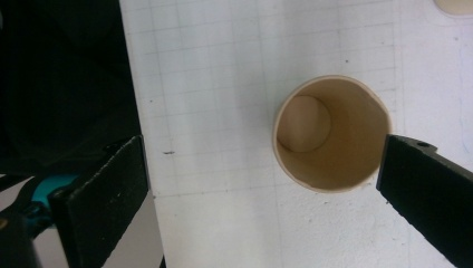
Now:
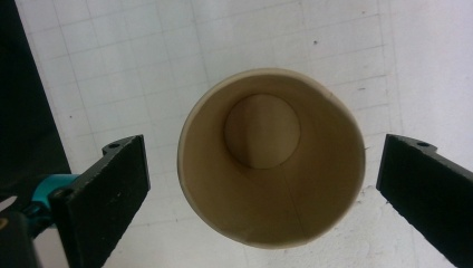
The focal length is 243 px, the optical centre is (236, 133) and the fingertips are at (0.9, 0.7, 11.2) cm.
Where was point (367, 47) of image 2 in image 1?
[383, 68]
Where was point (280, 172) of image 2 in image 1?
[314, 155]
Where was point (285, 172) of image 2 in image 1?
[318, 155]
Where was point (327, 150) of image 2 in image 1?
[358, 136]
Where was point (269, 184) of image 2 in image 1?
[310, 161]
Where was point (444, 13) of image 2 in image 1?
[438, 49]
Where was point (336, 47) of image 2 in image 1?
[361, 66]
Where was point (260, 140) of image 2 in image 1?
[300, 130]
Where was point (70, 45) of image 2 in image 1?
[160, 45]
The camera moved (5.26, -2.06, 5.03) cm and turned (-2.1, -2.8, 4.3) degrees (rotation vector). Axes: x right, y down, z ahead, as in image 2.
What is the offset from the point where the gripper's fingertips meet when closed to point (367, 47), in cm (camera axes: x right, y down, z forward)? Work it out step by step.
In image 1: (383, 68)
Lens distortion: small
Without the rotation = (383, 68) rotated by (2.1, 2.8, -4.3) degrees = (396, 44)
Shift in x = 396 - 367 = 29 px
Pixels from centre = 396 - 236 = 160 px
Depth = (focal length * move right - pixels from centre * move ahead) / shift = (243 * 5.26 - 160 * 5.03) / 29 = (1278.18 - 804.8) / 29 = 473.38 / 29 = 16.3 cm
Right of the camera = (x - centre x) * depth / focal length = (367 - 236) * 16.3 / 243 = 8.8 cm
Down from the camera = (y - centre y) * depth / focal length = (47 - 133) * 16.3 / 243 = -5.8 cm
Offset = (right, down, depth) - fingertips = (8.8, -5.8, 16.3) - (0.9, 0.7, 11.2) = (7.9, -6.5, 5.1) cm
Would the fingertips close on that exact spot? no
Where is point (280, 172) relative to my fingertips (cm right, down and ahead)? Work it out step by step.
In image 1: (314, 155)
Lens distortion: small
Without the rotation = (314, 155) rotated by (2.1, 2.8, -4.3) degrees = (328, 140)
Shift in x = 328 - 280 = 48 px
Pixels from centre = 328 - 236 = 92 px
Depth = (focal length * move right - pixels from centre * move ahead) / shift = (243 * 5.26 - 92 * 5.03) / 48 = (1278.18 - 462.76) / 48 = 815.42 / 48 = 17.0 cm
Right of the camera = (x - centre x) * depth / focal length = (280 - 236) * 17.0 / 243 = 3.1 cm
Down from the camera = (y - centre y) * depth / focal length = (172 - 133) * 17.0 / 243 = 2.7 cm
Offset = (right, down, depth) - fingertips = (3.1, 2.7, 17.0) - (0.9, 0.7, 11.2) = (2.2, 2.0, 5.8) cm
Would the fingertips close on that exact spot? no
